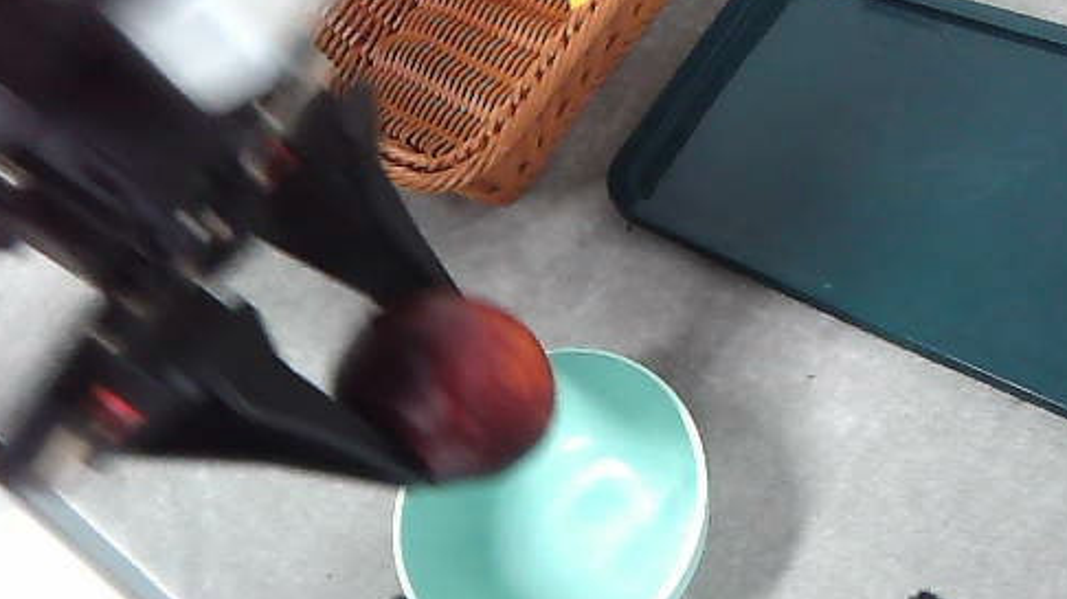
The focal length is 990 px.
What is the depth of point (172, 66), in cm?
21.2
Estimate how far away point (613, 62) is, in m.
0.50
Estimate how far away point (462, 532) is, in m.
0.38
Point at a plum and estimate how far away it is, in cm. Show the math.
Position in the image: (453, 382)
Edge pixels: (380, 317), (529, 447)
Size in pixels = sqrt((529 - 380)^2 + (447 - 317)^2) = 198 px
Real size ≈ 5.4 cm
Distance from the camera = focal length * real size / size in pixels = 990 * 5.4 / 198 = 27.0 cm
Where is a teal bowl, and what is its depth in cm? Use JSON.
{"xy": [565, 527], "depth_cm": 40.8}
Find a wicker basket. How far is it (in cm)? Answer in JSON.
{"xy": [488, 51], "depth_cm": 52.6}
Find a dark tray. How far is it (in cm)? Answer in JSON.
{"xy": [973, 172], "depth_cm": 41.7}
